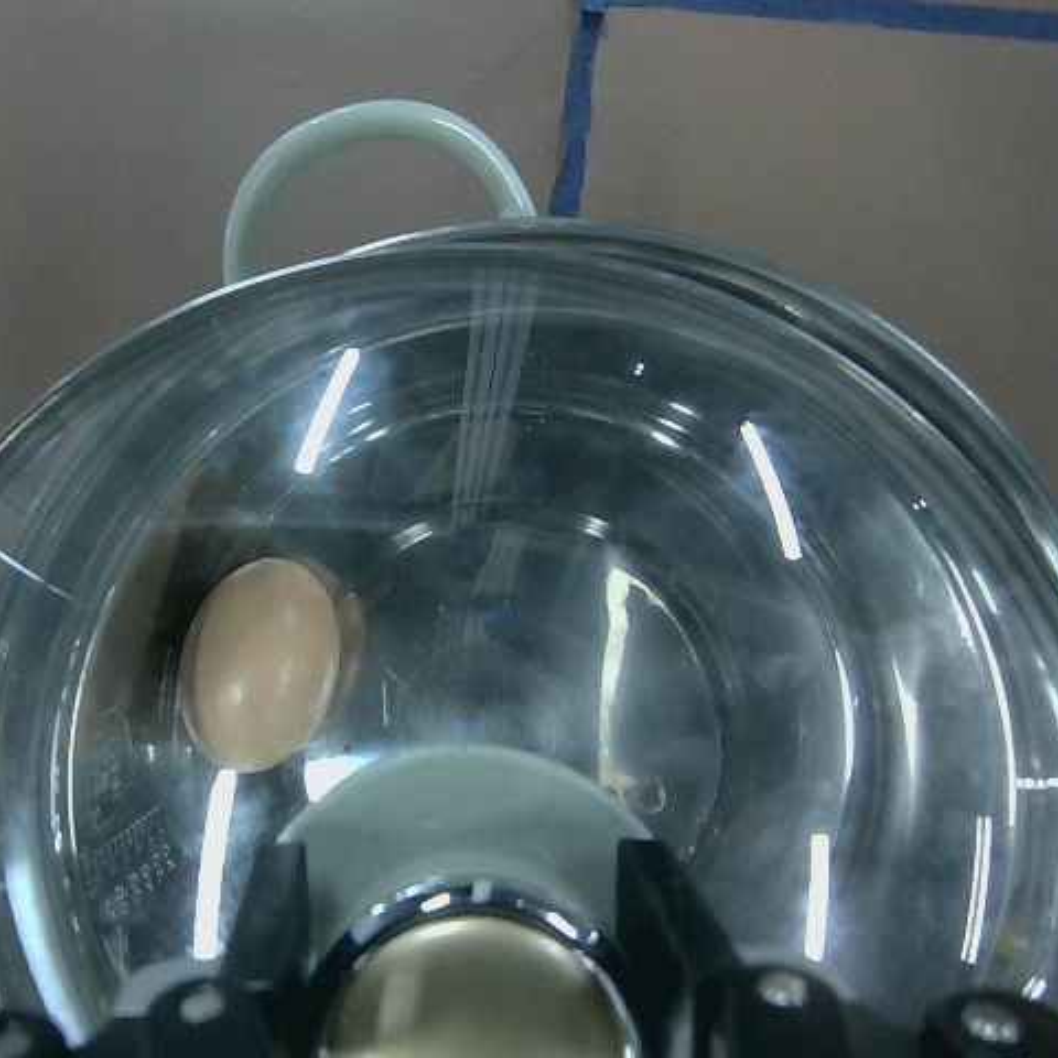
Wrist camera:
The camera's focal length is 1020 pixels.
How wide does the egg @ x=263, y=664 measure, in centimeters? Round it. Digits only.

4

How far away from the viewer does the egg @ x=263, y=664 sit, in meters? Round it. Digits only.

0.26

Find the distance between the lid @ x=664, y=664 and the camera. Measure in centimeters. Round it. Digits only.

28

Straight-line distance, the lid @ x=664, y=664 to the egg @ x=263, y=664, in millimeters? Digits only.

110

